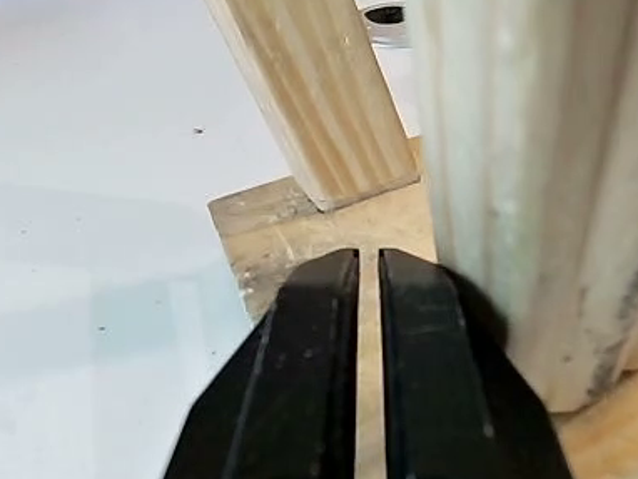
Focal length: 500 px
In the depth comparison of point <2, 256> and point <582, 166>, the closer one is point <582, 166>.
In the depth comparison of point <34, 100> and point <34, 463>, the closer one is point <34, 463>.
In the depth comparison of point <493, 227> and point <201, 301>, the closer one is point <493, 227>.
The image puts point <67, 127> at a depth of 25.5 centimeters.
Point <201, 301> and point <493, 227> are 12.4 centimeters apart.
